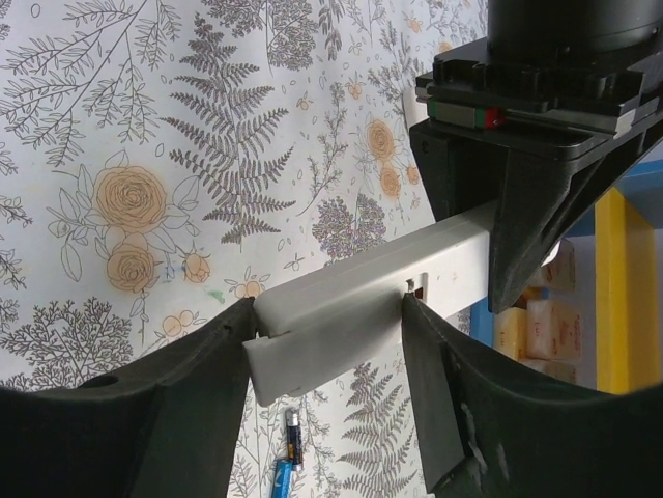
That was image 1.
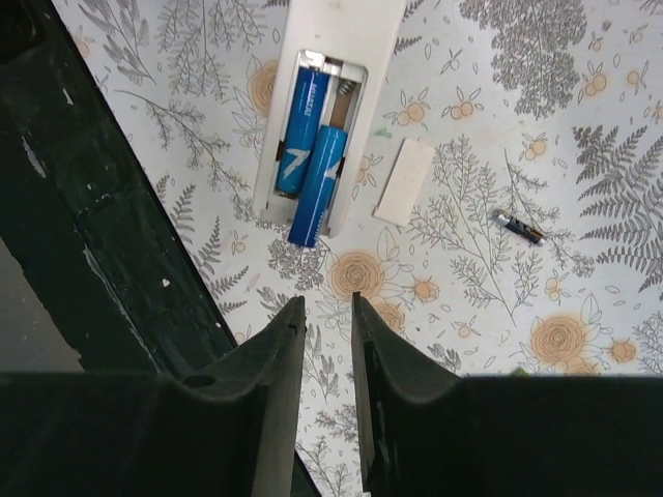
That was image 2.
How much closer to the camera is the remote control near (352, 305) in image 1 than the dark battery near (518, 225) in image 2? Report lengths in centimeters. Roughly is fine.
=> 17 centimeters
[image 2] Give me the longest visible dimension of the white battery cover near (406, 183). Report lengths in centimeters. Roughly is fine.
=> approximately 6 centimeters
